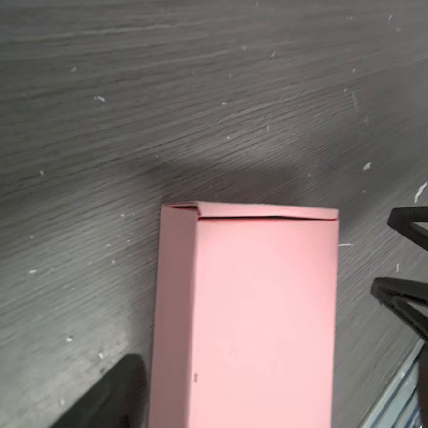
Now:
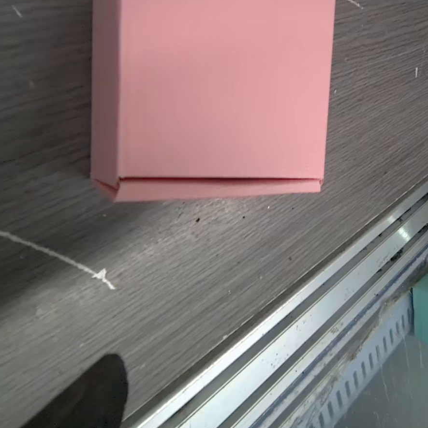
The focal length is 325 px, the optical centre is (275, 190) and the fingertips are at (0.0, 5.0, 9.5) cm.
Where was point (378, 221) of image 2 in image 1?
[373, 409]
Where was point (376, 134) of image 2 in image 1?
[367, 337]
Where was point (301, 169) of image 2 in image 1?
out of view
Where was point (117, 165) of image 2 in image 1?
out of view
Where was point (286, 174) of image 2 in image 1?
out of view
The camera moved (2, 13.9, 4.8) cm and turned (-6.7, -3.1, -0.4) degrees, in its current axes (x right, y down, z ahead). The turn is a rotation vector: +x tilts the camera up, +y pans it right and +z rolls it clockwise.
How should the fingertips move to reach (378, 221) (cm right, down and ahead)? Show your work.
Match in image 1: (373, 409)
Lens distortion: small, but non-square pixels can throw off triangulation
Depth by eye ≈ 28.6 cm
Right of the camera = (x − centre x) × depth / focal length = (378 − 275) × 28.6 / 325 = 9.1 cm
Down from the camera = (y − centre y) × depth / focal length = (221 − 190) × 28.6 / 325 = 2.7 cm
Offset = (right, down, depth) − fingertips = (9.1, 2.7, 28.6) − (0.0, 5.0, 9.5) = (9.1, -2.3, 19.1) cm
Is that point where the fingertips would close? no
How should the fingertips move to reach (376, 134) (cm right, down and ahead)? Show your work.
Match in image 1: (367, 337)
Lens distortion: small, but non-square pixels can throw off triangulation
Depth by eye ≈ 27.0 cm
Right of the camera ≈ 8.4 cm
Down from the camera ≈ -4.4 cm
Offset = (right, down, depth) − fingertips = (8.4, -4.4, 27.0) − (0.0, 5.0, 9.5) = (8.4, -9.4, 17.5) cm
Is that point where the fingertips would close? no
